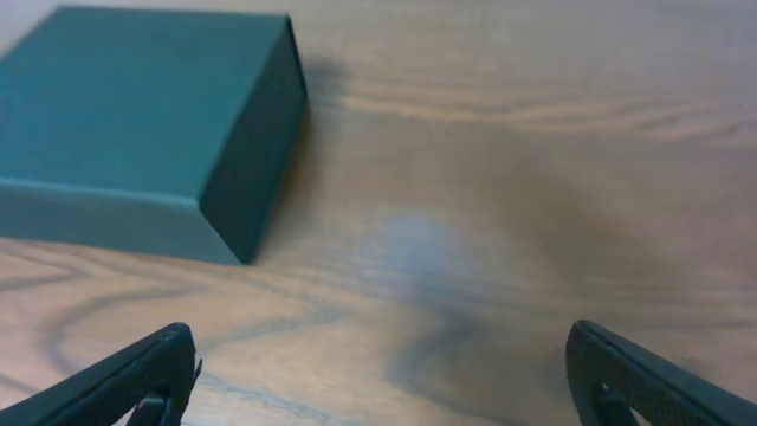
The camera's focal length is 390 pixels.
[request] I need to point straight at the dark green matte rectangular box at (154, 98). How much left/right, how much up/down? Spell it out.
[reply] left fourteen centimetres and up four centimetres
[request] The dark green matte rectangular box: still ahead of the fingertips after they advance 10 centimetres in the direction they face? Yes or no?
[reply] yes
